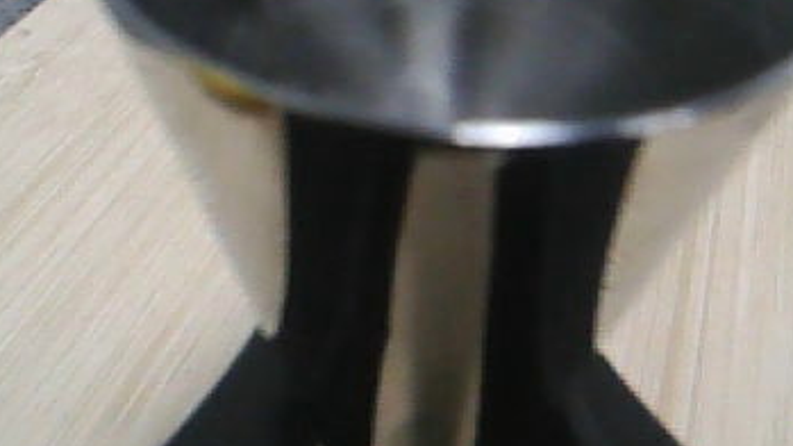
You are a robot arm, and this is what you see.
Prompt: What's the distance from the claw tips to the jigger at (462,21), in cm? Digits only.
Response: 4.3

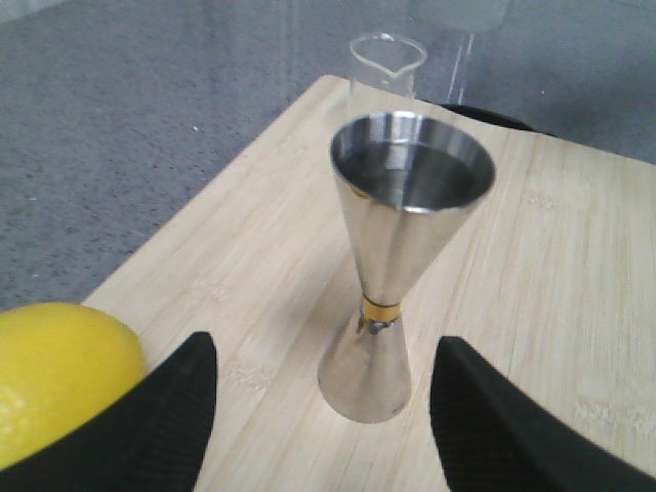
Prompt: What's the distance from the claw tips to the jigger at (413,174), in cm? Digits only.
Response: 7.2

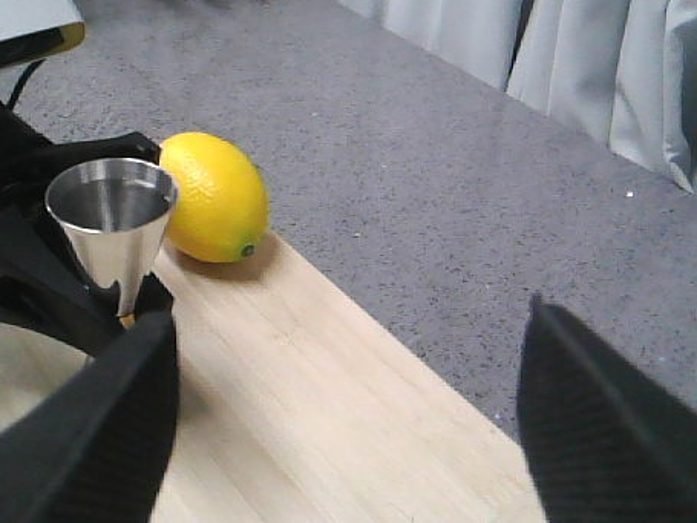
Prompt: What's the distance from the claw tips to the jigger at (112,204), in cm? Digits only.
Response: 20.5

